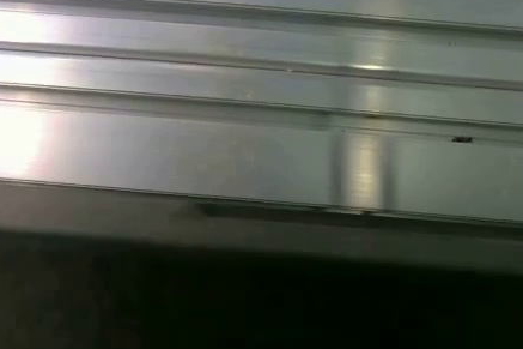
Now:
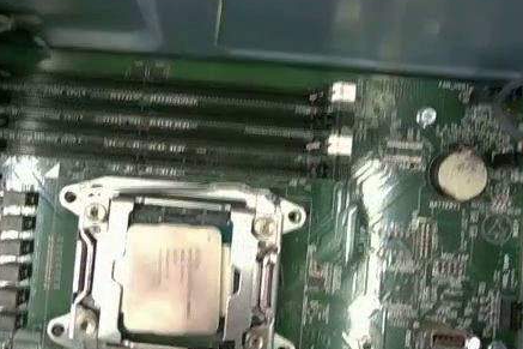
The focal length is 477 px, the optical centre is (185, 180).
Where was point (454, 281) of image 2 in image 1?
out of view
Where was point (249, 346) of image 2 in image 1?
out of view
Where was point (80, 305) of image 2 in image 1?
out of view
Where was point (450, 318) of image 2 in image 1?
out of view
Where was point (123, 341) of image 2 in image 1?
out of view
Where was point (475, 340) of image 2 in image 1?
out of view
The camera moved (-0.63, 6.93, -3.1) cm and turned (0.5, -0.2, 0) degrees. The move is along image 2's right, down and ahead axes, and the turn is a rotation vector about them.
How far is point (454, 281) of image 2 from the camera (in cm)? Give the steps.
In image 1: out of view, so can't triangulate
Estimated depth ≈ 19.5 cm
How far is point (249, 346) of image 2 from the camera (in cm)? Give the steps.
In image 1: out of view, so can't triangulate
Estimated depth ≈ 18.9 cm
